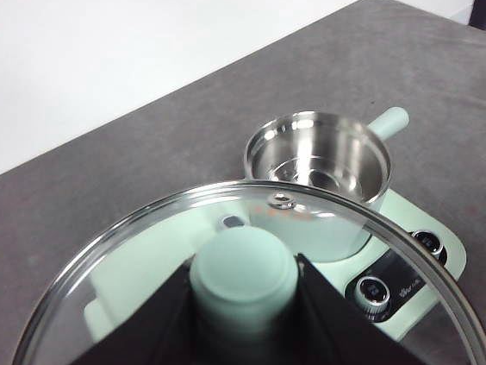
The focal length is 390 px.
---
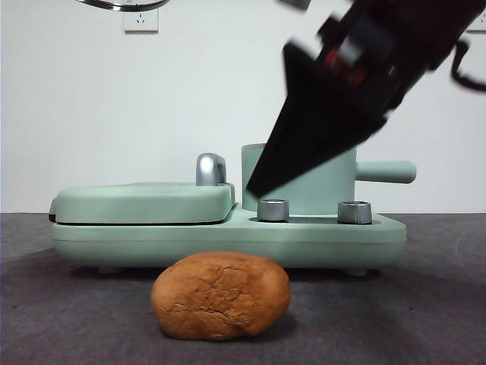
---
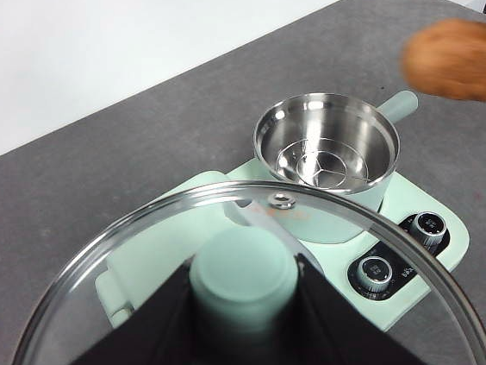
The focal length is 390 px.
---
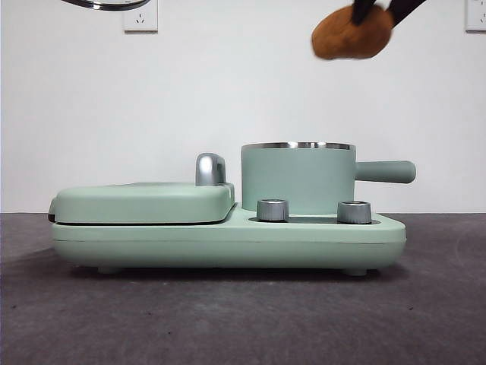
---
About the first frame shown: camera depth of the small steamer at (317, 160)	47.2 centimeters
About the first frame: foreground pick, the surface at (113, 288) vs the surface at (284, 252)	The surface at (284, 252)
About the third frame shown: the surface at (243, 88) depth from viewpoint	72.8 centimeters
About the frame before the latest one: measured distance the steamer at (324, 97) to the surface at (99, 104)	42.9 centimeters
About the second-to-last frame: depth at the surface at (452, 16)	85.6 centimeters
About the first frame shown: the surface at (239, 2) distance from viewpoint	75.8 centimeters
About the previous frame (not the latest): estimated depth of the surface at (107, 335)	8.0 centimeters
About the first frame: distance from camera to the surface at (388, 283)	40.4 centimeters
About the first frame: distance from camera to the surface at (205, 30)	74.5 centimeters
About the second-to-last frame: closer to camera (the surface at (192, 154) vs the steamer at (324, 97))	The steamer at (324, 97)
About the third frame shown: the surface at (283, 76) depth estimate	74.7 centimeters
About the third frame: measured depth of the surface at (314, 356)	8.7 centimeters
